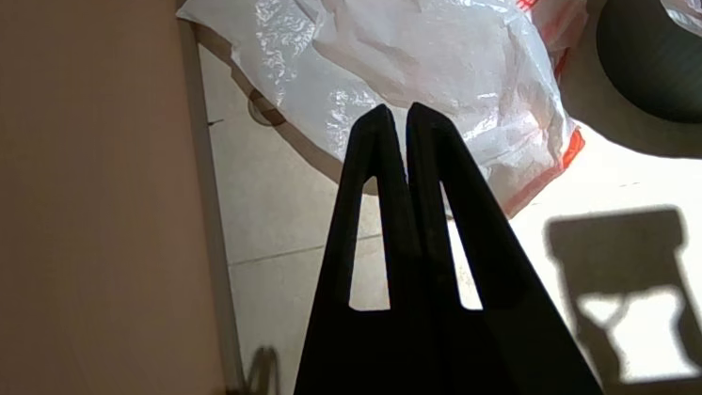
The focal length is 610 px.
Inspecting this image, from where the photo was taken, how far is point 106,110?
45.2 centimetres

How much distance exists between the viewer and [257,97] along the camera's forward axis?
76.0cm

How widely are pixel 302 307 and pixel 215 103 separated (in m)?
0.270

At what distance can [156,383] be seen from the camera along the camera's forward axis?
17.96 inches

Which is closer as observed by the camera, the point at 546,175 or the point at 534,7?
the point at 546,175

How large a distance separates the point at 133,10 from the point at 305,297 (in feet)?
1.146

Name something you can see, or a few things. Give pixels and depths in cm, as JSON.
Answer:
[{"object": "bin", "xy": [685, 71], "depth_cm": 56.7}]

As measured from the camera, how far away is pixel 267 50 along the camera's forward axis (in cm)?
67.7

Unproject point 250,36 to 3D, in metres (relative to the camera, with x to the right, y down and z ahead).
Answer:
(-0.116, -0.181, 0.683)

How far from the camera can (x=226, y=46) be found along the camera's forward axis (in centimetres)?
77.8

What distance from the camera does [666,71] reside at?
23.33 inches

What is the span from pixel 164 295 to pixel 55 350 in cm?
16.8

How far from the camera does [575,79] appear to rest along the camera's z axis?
740mm

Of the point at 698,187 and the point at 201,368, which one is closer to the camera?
the point at 201,368

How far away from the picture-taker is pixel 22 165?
1.071ft

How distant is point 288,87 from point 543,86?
27.4cm

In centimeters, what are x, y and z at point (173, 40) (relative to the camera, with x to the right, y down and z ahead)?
(-20.3, -17.6, 68.3)
